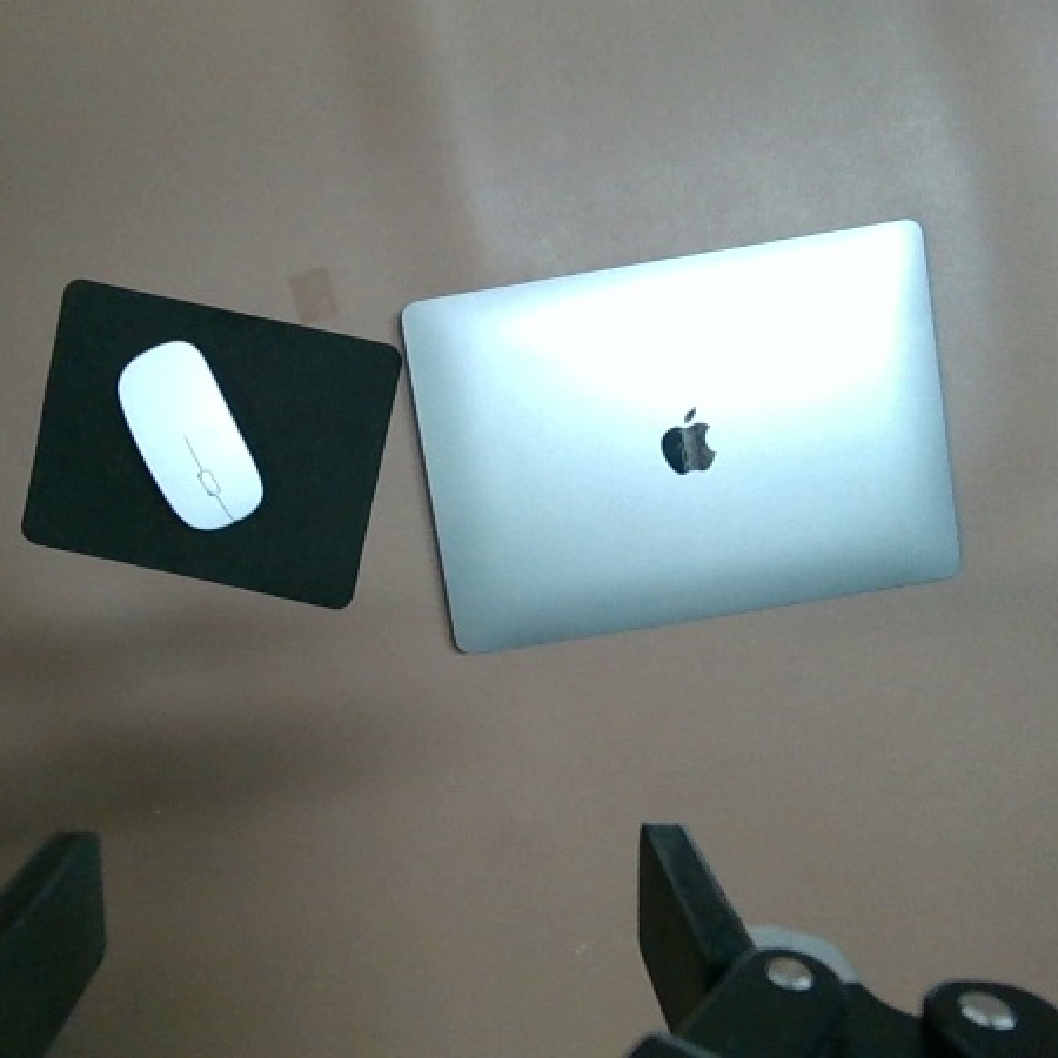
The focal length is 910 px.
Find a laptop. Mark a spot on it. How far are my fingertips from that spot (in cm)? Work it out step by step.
Where the fingertips would meet: pixel (375, 848), depth ≈ 16.4 cm
Laptop: pixel (673, 440), depth ≈ 53.1 cm
Forward = object depth − fingertip depth = 53.1 − 16.4 = 36.7 cm
Right of the fingertips ≈ 15.0 cm
Down from the fingertips ≈ -9.9 cm
Straight-line distance = √(forward² + right² + down²) = √(36.7² + 15.0² + (-9.9)²) = 40.9 cm
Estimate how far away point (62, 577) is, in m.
0.555
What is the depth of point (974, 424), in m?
0.531
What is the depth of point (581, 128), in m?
0.523
